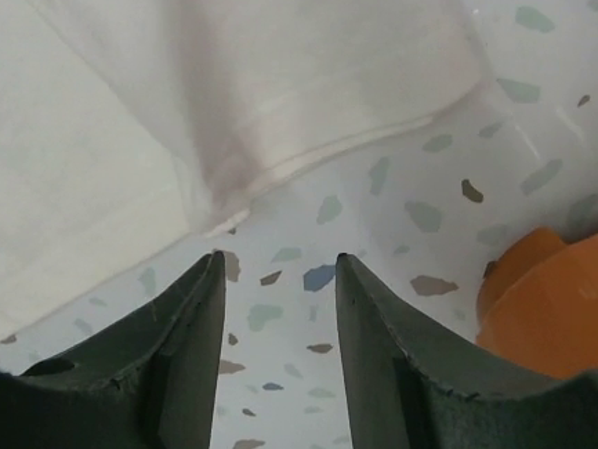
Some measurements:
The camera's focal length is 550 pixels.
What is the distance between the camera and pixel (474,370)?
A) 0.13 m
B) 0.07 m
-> B)
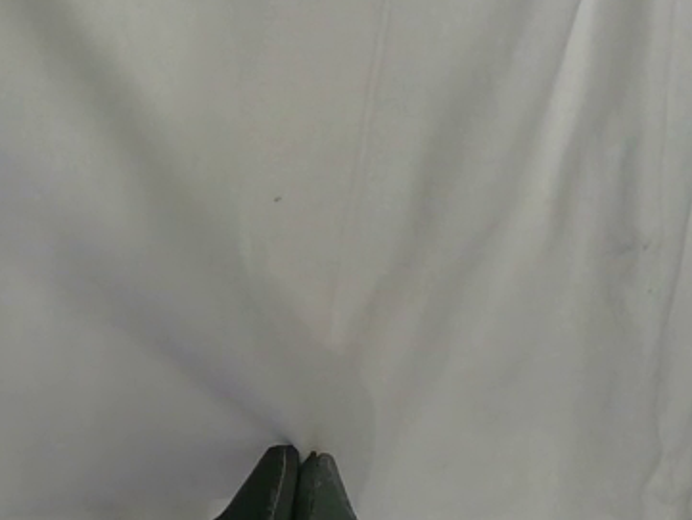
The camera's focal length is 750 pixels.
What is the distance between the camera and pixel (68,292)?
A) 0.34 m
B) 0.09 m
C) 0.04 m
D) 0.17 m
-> D)
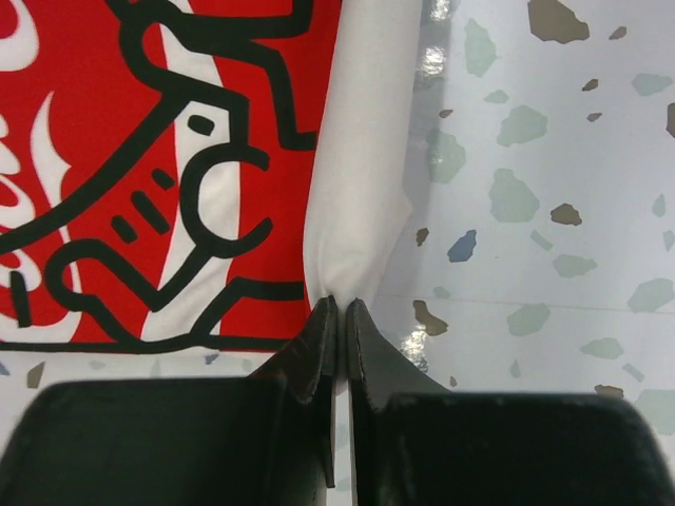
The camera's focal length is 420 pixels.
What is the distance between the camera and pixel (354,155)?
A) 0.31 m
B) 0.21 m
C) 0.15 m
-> C)
